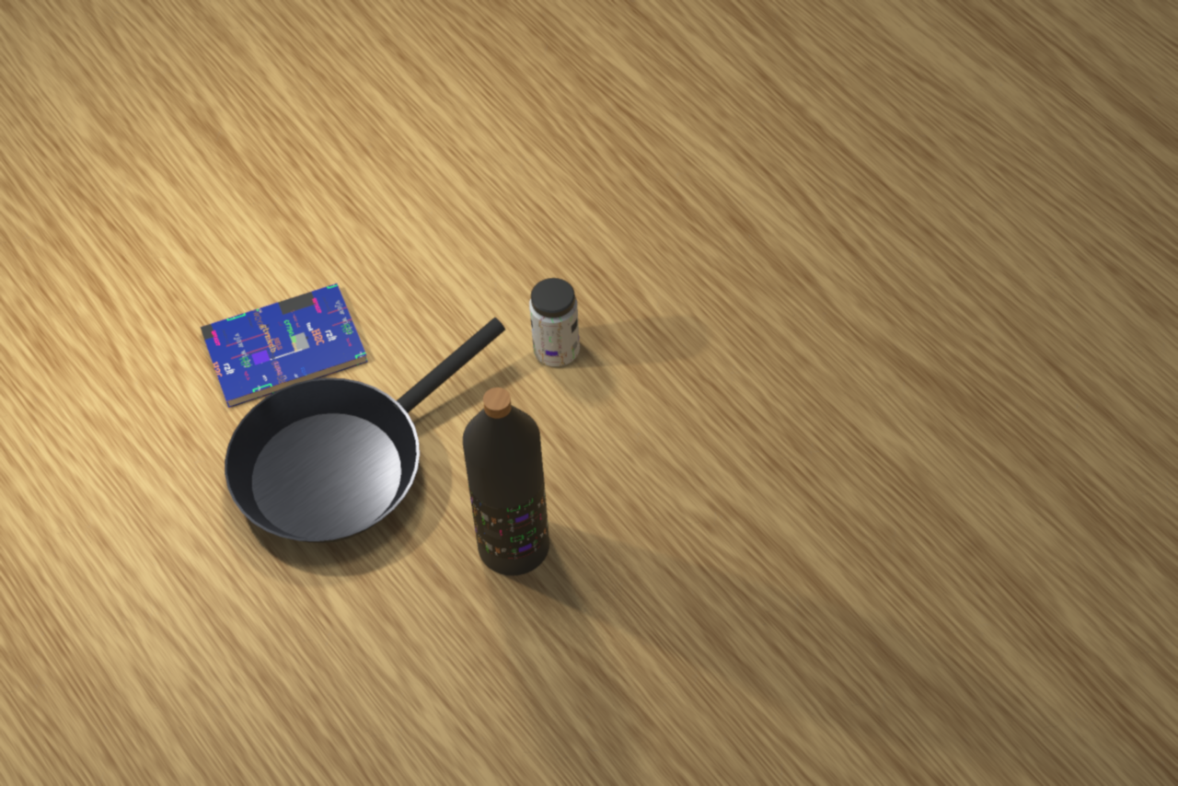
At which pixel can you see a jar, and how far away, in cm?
(554, 322), 249.0 cm

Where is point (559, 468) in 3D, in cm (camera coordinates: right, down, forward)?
(-3.7, 9.4, 248.5)

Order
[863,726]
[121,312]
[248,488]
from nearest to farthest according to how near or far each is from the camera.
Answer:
[863,726] < [248,488] < [121,312]

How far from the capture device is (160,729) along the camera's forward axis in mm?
2295

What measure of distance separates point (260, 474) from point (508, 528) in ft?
1.206

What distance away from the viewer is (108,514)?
2.464 metres

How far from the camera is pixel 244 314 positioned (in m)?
2.618

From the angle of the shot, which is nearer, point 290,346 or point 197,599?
point 197,599

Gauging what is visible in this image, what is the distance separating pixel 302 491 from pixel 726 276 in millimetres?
632

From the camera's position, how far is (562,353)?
2.547 metres

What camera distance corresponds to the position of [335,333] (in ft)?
8.515

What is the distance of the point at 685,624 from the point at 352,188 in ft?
2.680

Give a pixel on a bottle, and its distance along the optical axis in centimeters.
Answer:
(506, 486), 223.3 centimeters

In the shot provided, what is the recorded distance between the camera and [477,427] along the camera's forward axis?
2.201m

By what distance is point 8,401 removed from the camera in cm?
256.7

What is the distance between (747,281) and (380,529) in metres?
0.599

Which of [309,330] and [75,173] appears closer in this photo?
[309,330]

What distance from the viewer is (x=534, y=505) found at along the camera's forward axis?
2294 millimetres

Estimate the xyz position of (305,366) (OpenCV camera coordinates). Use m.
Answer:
(-0.366, -0.034, 2.566)
